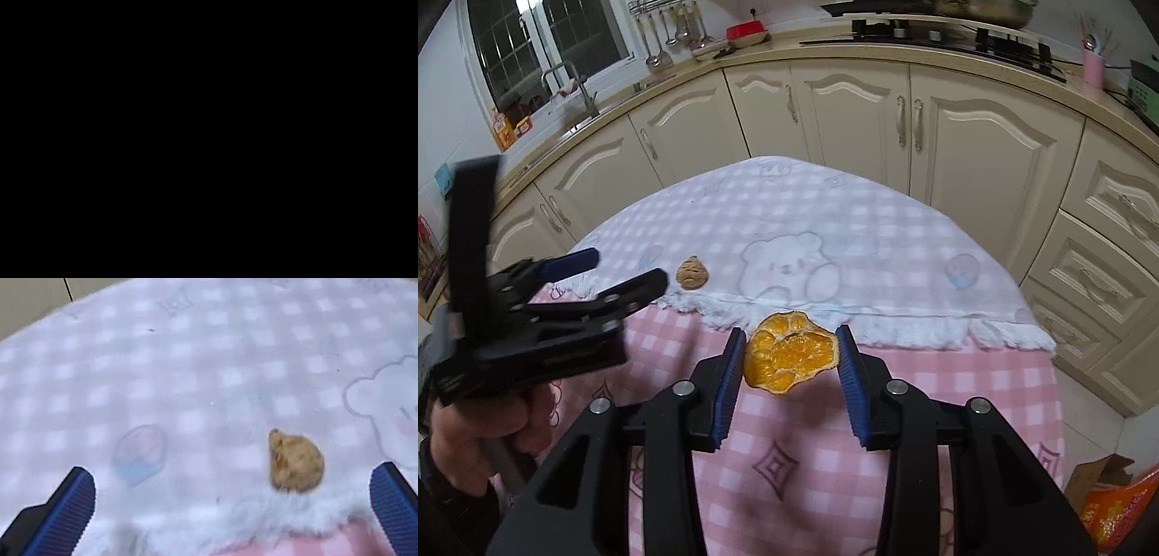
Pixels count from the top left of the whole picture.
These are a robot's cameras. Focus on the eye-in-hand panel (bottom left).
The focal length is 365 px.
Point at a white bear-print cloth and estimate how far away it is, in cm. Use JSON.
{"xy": [228, 353], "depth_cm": 20.7}
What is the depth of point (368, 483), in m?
0.150
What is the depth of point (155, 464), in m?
0.161
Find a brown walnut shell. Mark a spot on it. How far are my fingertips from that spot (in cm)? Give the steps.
Where the fingertips would meet: pixel (230, 465), depth ≈ 13.1 cm
Brown walnut shell: pixel (296, 461), depth ≈ 14.7 cm
Forward = object depth − fingertip depth = 14.7 − 13.1 = 1.6 cm
Right of the fingertips ≈ 2.8 cm
Down from the fingertips ≈ 0.3 cm
Straight-line distance = √(forward² + right² + down²) = √(1.6² + 2.8² + 0.3²) = 3.2 cm
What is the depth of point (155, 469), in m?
0.159
